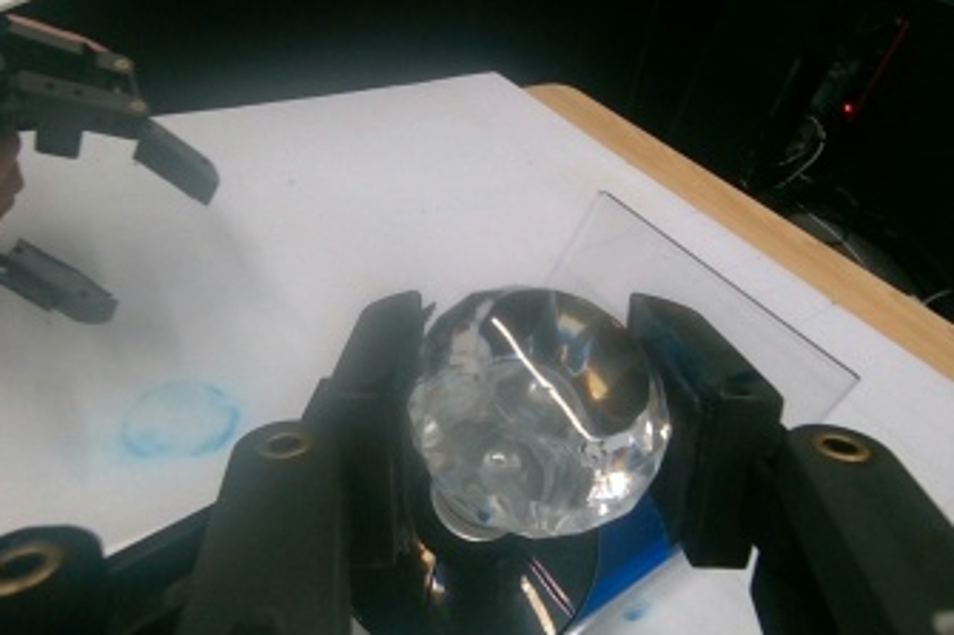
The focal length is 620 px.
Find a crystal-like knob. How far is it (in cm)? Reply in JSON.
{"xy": [536, 402], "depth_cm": 8.1}
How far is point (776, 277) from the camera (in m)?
0.424
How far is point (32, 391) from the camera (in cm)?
27.7
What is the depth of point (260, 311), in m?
0.334
